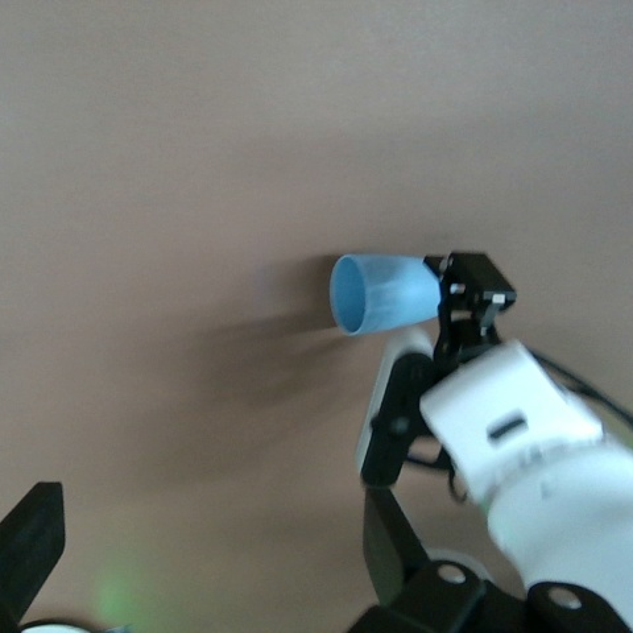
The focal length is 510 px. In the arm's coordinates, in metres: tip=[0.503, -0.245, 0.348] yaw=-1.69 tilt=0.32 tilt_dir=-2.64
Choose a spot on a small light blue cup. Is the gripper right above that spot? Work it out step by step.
Small light blue cup: pixel (379, 290)
Going straight down, the gripper lands at: (165, 265)
Error right in the picture ≈ 0.192 m
Error up in the picture ≈ -0.021 m
Picture right, in the arm's axes = (cos(yaw), sin(yaw)) = (cos(-1.69), sin(-1.69)) = (-0.119, -0.993)
Picture up, in the arm's axes = (-sin(yaw), cos(yaw)) = (0.993, -0.119)
Move = error right · picture right + error up · picture up = 0.192 · (-0.119, -0.993) + (-0.021) · (0.993, -0.119) = (-0.044, -0.188) m
Target = tip + move = (0.503, -0.245) + (-0.044, -0.188) = (0.459, -0.433) m
Length of the move = √((-0.044)² + (-0.188)²) = 0.193 m
Lined up (within 0.02 m)? 0.193 ≥ 0.02, so no
